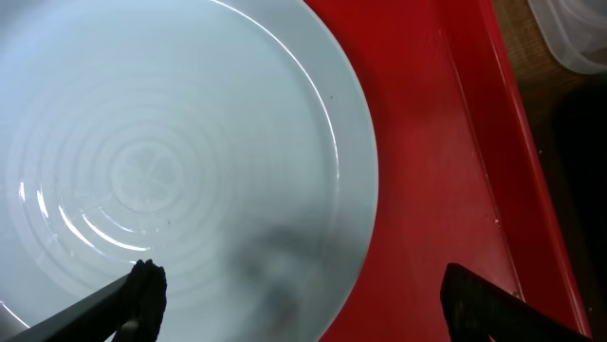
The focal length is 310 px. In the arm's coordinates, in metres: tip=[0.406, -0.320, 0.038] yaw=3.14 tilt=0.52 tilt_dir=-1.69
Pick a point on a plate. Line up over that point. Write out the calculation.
Plate: at (171, 142)
Spot straight below the gripper: (296, 256)
Offset right in the picture ≈ -0.053 m
Offset up in the picture ≈ 0.048 m
Picture right, in the arm's axes = (cos(yaw), sin(yaw)) = (cos(3.14), sin(3.14)) = (-1.000, 0.002)
Picture up, in the arm's axes = (-sin(yaw), cos(yaw)) = (-0.002, -1.000)
Move = offset right * picture right + offset up * picture up = -0.053 * (-1.000, 0.002) + 0.048 * (-0.002, -1.000) = (0.053, -0.048) m
New position = tip + move = (0.406, -0.320) + (0.053, -0.048) = (0.459, -0.368) m
Distance to move = sqrt(0.053^2 + (-0.048)^2) = 0.072 m
Lined up before the move (within 0.02 m)? 0.072 >= 0.02, so no
